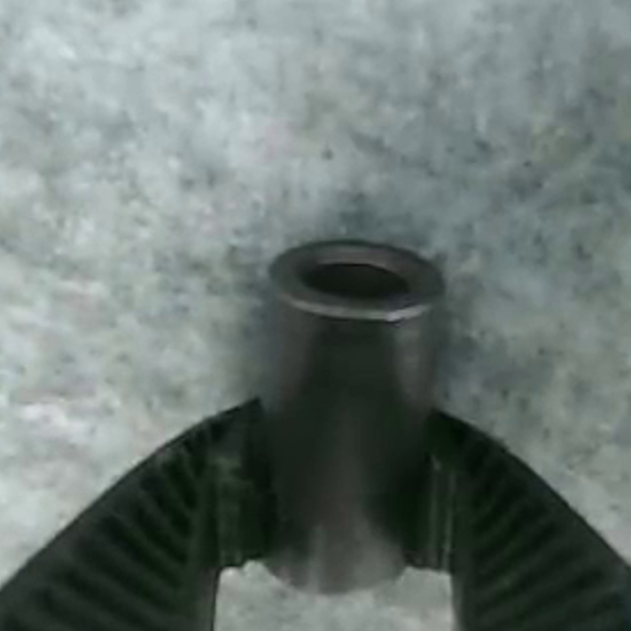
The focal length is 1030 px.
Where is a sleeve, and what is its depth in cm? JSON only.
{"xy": [345, 377], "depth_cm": 10.1}
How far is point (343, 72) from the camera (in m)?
0.10
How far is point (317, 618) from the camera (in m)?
0.13
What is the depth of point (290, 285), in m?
0.10
